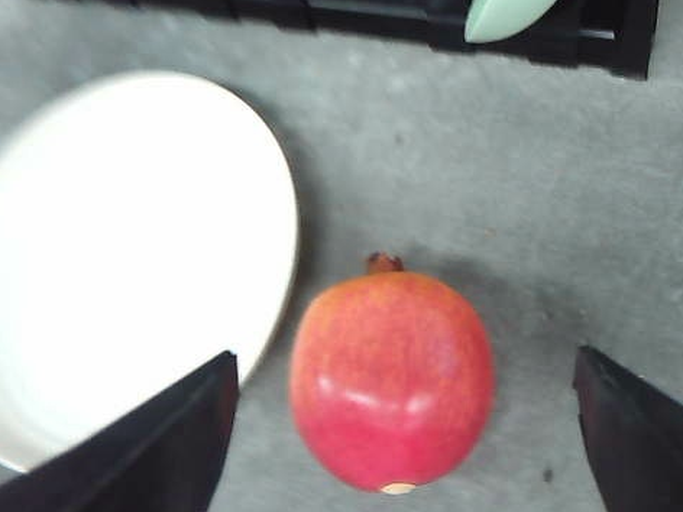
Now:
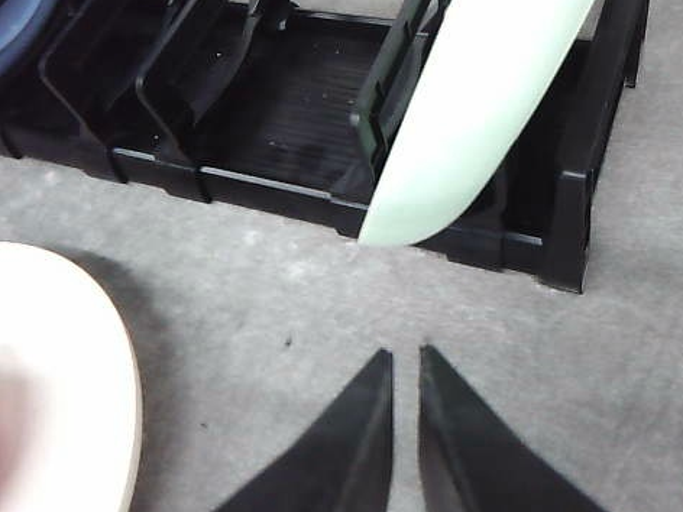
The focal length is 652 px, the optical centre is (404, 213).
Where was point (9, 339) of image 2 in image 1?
[169, 156]
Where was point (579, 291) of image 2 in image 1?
[645, 77]
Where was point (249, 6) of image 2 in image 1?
out of view
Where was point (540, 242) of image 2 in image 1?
[612, 35]
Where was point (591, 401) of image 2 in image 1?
[655, 162]
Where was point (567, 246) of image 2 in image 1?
[637, 34]
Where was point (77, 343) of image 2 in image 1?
[231, 151]
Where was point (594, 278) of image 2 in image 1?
[657, 65]
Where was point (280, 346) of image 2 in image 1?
[392, 143]
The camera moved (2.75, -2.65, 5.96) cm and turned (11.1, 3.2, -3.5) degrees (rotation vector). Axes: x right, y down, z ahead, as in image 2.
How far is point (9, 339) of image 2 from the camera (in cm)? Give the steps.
Same point in image 1: (169, 156)
Lens distortion: small
Without the rotation = (169, 156) rotated by (-11.1, -3.2, 3.5) degrees = (127, 267)
Disparity in x = 127 - 9 = 118 px
Pixels from centre = 127 - 404 = -277 px
Depth = (focal length * move right - pixels from centre * move ahead) / disparity = (652 * 2.75 - (-277) * 5.96) / 118 = (1793 - (-1650.92)) / 118 = 3443.92 / 118 = 29.2 cm
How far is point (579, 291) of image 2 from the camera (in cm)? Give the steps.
Same point in image 1: (645, 77)
Lens distortion: small
Without the rotation = (645, 77) rotated by (-11.1, -3.2, 3.5) degrees = (604, 220)
Disparity in y = 220 - 291 = -71 px
Pixels from centre = 220 - 213 = 7 px
Depth = (focal length * move down - pixels from centre * move ahead) / disparity = (652 * (-2.65) - 7 * 5.96) / (-71) = (-1727.8 - 41.72) / (-71) = -1769.52 / (-71) = 24.9 cm
